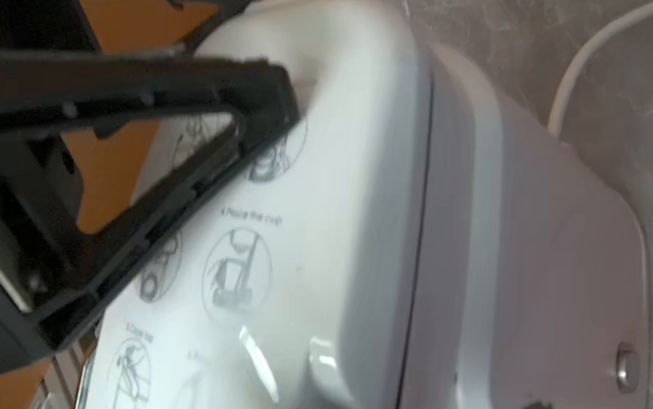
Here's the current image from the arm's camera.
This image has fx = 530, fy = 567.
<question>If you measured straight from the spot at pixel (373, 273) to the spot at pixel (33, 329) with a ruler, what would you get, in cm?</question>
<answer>8.1</answer>
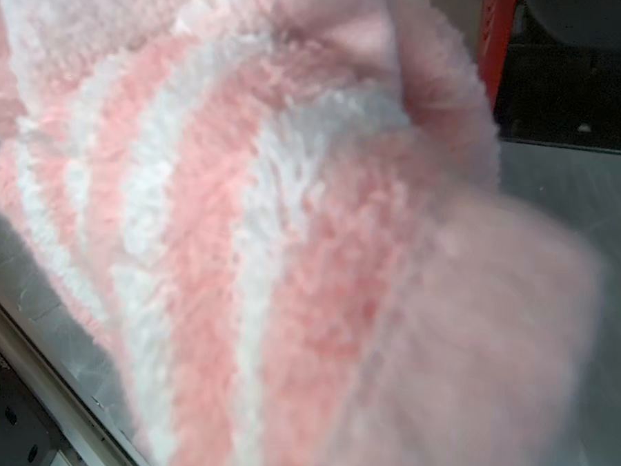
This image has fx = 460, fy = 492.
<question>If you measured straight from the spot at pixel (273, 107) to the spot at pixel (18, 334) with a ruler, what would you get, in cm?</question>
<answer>39.7</answer>
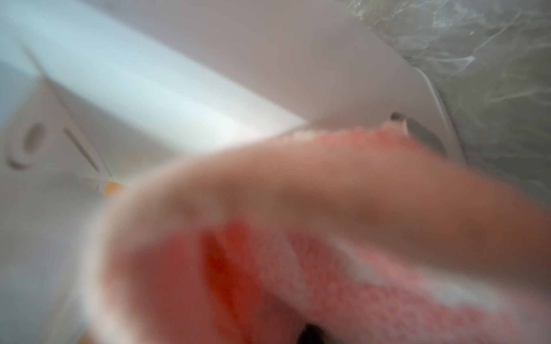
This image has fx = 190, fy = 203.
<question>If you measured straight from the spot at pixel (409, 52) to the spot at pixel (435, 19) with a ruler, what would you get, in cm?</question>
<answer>2.2</answer>
